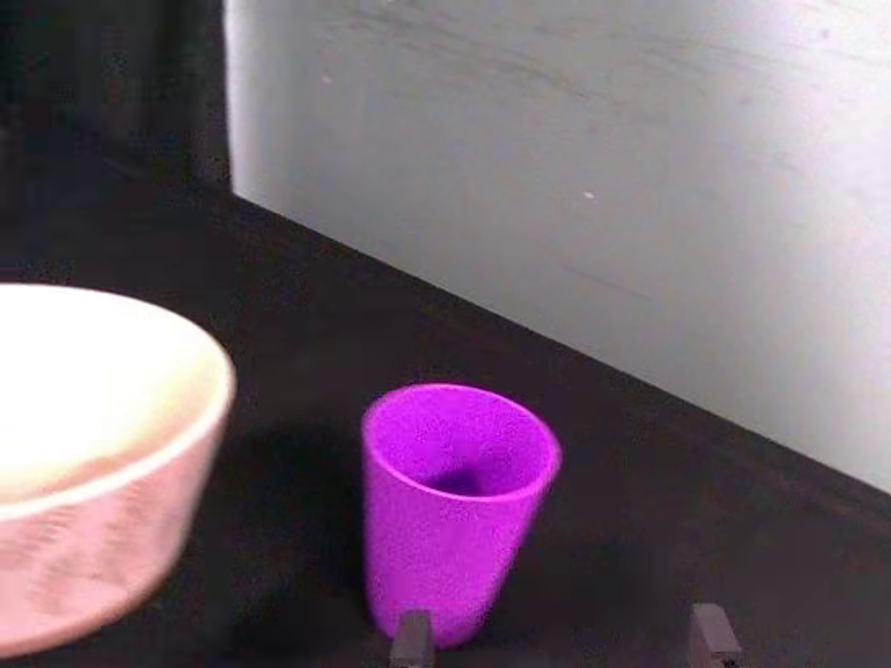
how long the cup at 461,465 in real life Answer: 9.5 centimetres
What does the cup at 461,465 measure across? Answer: 5.7 centimetres
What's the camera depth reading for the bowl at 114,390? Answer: 25.9 centimetres
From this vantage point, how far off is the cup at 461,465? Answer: 25.4 centimetres
